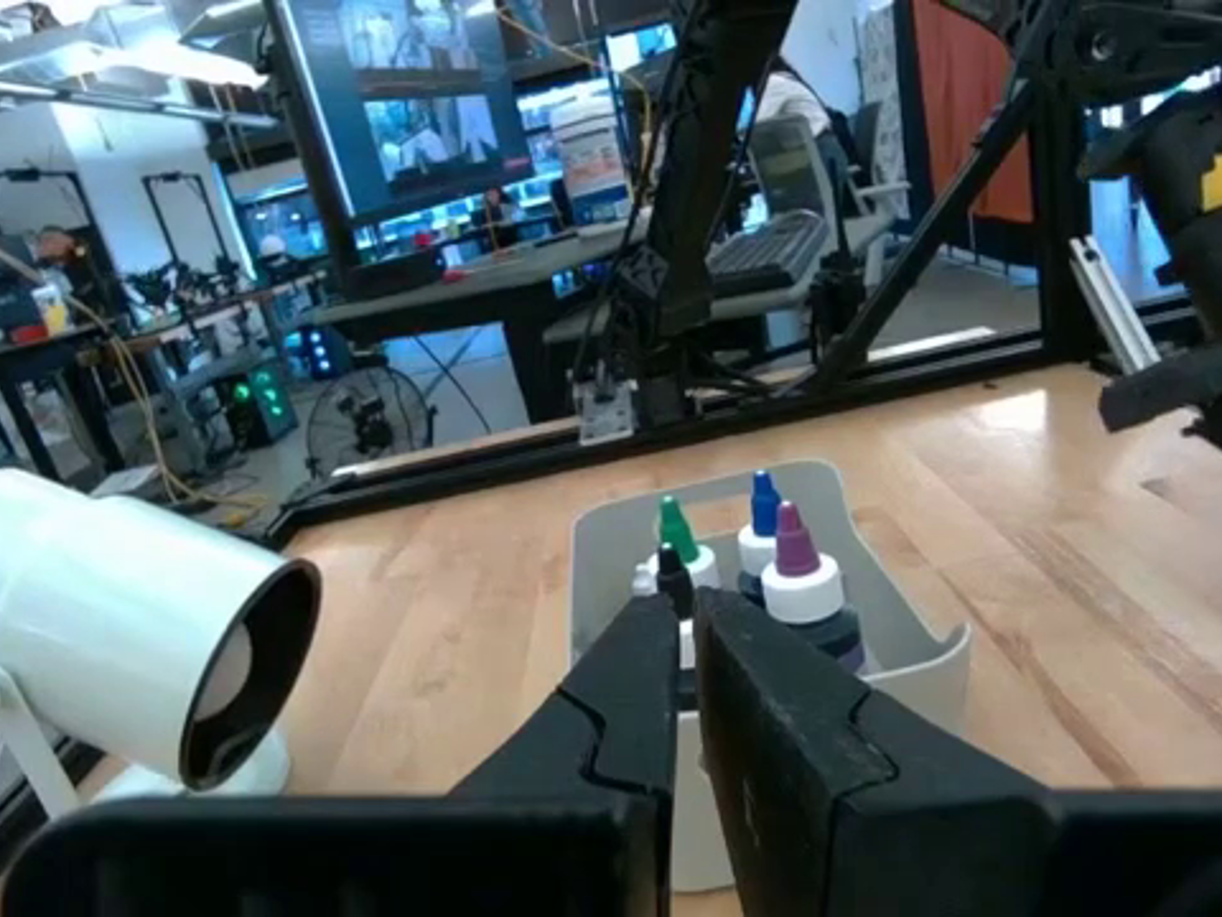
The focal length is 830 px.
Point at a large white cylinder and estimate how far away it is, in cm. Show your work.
Position in the image: (80, 589)
Edge pixels: (49, 720), (144, 503)
Size in pixels = √((144 - 49)² + (720 - 503)²) = 237 px
True size ≈ 9.9 cm
Distance from the camera = focal length × true size / size in pixels = 830 × 9.9 / 237 = 34.7 cm
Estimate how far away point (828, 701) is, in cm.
7.3
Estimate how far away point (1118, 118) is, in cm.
39.6
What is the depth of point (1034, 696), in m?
0.36
